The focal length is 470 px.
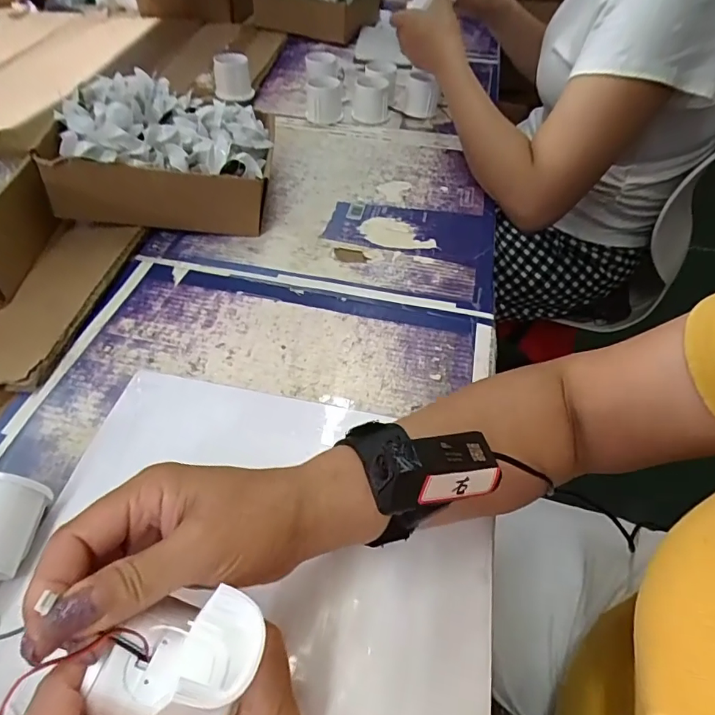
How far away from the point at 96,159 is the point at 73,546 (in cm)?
37.8

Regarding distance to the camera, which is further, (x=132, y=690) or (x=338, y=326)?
(x=338, y=326)

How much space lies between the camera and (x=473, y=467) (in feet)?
0.767

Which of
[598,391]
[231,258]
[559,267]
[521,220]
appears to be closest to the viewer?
[598,391]

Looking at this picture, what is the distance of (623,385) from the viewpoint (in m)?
0.276

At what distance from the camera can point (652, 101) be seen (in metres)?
0.501

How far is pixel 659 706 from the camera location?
197 millimetres

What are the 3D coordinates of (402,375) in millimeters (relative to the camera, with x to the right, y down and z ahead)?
(38, 15, 403)

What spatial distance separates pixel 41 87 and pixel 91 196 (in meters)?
0.921

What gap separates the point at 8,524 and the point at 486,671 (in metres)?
0.286

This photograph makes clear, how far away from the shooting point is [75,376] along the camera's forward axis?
0.384 metres

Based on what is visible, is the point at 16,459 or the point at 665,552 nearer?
the point at 665,552

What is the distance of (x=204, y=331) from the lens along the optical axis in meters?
0.425

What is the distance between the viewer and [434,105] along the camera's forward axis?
2.469ft

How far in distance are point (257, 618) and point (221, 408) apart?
231 mm

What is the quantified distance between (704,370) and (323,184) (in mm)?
488

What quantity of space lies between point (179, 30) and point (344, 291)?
75.1 cm

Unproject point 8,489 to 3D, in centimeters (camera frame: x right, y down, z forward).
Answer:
(-20.4, 7.7, 27.6)

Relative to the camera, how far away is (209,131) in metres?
0.494

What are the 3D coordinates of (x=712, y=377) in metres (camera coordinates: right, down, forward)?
(0.170, 0.010, 0.227)

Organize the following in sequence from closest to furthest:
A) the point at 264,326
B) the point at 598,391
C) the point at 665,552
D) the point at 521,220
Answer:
the point at 665,552 → the point at 598,391 → the point at 264,326 → the point at 521,220

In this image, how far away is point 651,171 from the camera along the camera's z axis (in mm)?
638

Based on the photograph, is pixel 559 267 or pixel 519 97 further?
pixel 519 97
